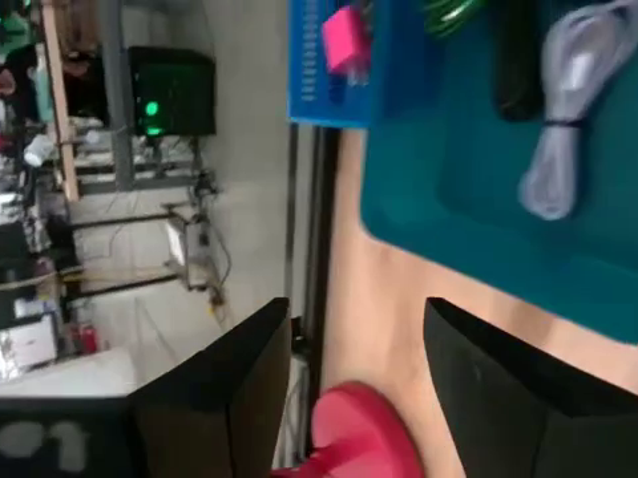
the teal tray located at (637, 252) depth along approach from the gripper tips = 10.8 centimeters
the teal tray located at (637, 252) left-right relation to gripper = right
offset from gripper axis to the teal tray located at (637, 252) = 15.2 centimeters to the right, 2.4 centimeters down
